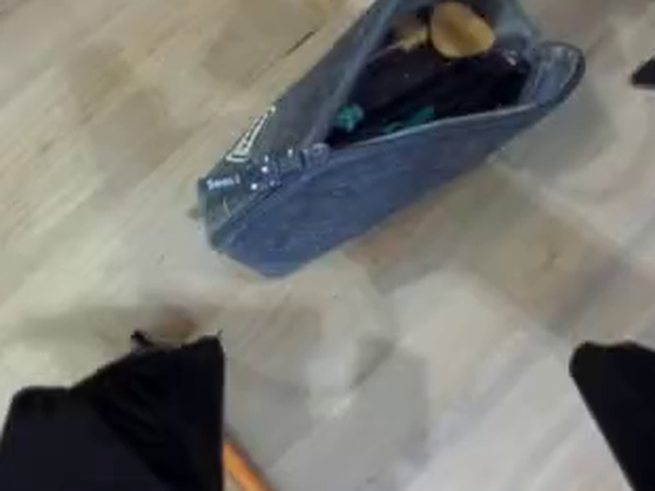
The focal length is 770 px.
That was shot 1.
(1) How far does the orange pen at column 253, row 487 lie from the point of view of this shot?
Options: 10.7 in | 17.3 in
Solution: 17.3 in
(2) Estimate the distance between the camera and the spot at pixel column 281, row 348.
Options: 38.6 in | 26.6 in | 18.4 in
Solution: 18.4 in
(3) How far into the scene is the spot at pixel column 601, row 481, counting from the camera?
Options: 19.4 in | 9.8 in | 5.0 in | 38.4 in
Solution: 19.4 in
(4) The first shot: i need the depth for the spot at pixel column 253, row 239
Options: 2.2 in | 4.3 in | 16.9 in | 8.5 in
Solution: 16.9 in
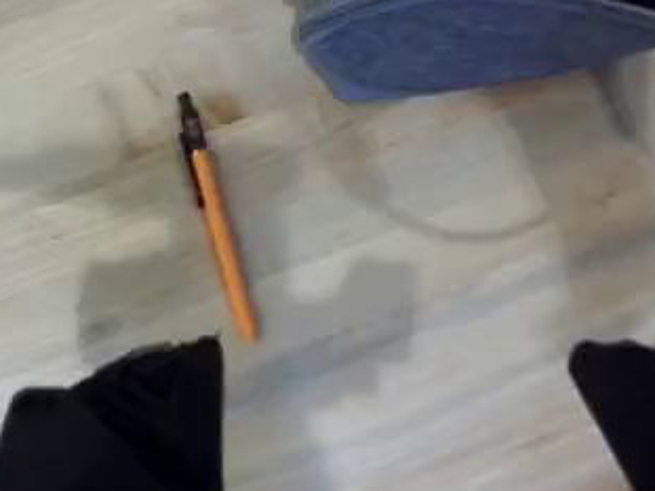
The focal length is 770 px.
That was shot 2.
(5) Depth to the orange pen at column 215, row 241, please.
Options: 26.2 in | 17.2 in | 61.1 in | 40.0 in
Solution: 17.2 in
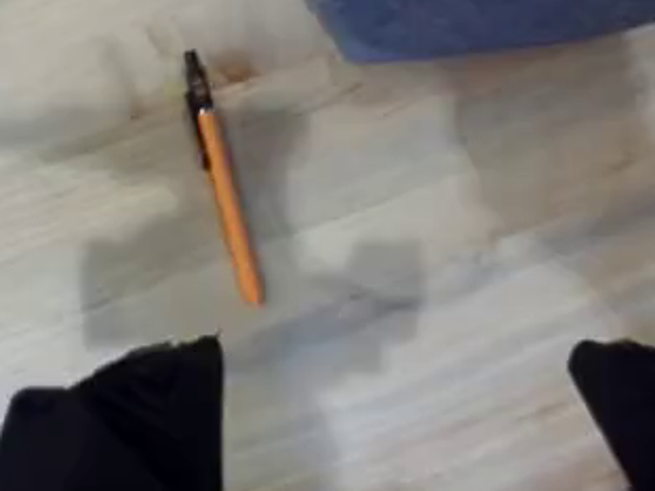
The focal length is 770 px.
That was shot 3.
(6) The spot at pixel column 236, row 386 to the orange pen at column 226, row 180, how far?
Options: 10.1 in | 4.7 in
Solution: 4.7 in
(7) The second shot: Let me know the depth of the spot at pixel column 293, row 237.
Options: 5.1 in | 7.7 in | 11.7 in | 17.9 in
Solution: 17.9 in
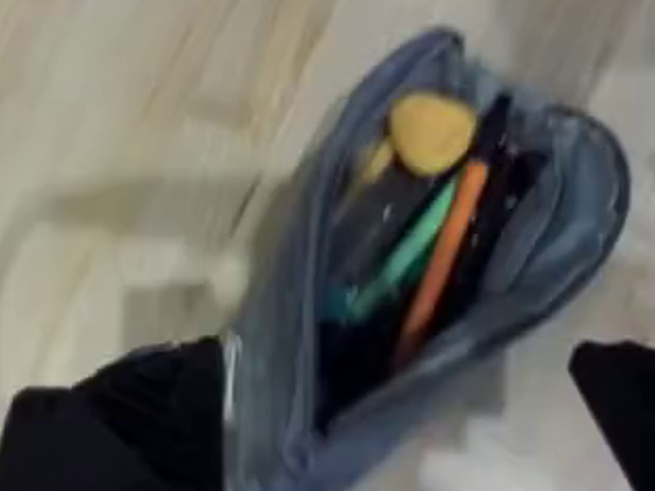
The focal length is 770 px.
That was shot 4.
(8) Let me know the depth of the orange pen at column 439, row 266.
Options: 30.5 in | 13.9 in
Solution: 13.9 in
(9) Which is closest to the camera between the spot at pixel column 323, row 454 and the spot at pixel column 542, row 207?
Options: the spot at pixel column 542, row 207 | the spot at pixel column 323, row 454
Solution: the spot at pixel column 323, row 454
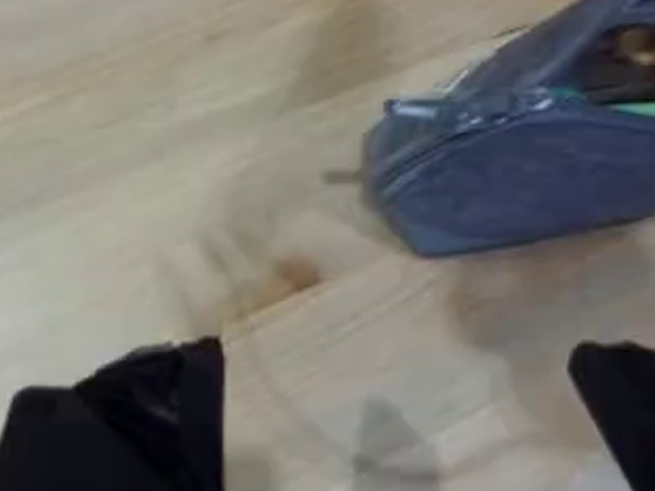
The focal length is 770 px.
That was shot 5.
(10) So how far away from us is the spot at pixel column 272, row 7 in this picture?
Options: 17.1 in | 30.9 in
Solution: 17.1 in
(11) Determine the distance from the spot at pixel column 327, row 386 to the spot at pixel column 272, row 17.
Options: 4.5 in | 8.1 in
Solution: 8.1 in
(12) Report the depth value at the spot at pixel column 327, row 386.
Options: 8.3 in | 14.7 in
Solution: 14.7 in
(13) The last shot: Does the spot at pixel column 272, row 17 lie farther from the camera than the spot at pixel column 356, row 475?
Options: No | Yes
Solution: Yes
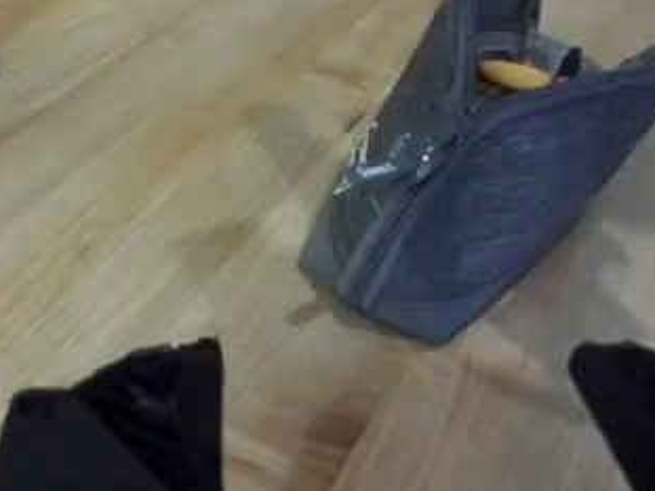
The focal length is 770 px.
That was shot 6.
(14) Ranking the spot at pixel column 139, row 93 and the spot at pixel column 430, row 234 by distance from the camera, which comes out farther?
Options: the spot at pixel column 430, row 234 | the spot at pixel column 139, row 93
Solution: the spot at pixel column 139, row 93
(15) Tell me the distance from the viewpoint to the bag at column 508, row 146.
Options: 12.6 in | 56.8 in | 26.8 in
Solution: 12.6 in
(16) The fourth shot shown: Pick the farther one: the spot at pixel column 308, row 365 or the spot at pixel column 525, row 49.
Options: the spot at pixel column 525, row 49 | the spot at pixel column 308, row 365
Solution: the spot at pixel column 525, row 49
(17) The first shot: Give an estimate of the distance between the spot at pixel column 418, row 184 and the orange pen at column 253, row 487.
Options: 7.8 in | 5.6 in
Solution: 7.8 in
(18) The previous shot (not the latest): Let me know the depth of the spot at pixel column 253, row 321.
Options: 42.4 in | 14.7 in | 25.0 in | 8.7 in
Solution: 14.7 in
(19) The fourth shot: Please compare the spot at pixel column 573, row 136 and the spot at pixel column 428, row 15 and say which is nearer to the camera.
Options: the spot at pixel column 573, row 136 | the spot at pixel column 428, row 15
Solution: the spot at pixel column 573, row 136
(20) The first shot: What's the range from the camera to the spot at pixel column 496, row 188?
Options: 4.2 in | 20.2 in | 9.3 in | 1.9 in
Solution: 20.2 in
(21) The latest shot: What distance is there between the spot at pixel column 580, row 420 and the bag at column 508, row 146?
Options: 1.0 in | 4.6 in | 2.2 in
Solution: 4.6 in
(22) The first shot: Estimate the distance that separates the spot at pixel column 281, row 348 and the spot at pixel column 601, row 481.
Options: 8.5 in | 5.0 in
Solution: 8.5 in
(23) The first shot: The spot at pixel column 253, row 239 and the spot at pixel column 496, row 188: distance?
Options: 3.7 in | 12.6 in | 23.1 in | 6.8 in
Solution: 6.8 in
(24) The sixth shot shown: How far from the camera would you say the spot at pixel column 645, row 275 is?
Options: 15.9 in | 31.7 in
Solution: 15.9 in
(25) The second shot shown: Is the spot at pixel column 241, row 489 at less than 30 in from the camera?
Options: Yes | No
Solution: Yes
